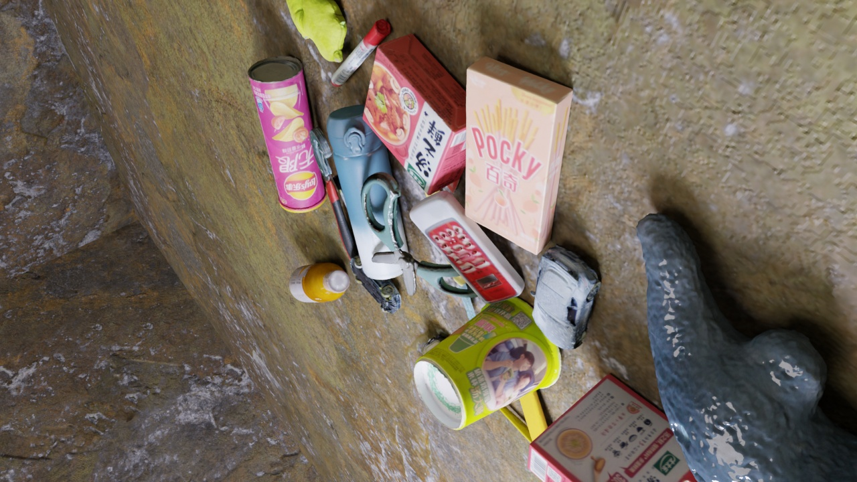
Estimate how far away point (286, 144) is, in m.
0.803
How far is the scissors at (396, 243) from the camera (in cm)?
68.0
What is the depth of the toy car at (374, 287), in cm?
89.9
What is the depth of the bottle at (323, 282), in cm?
105.5
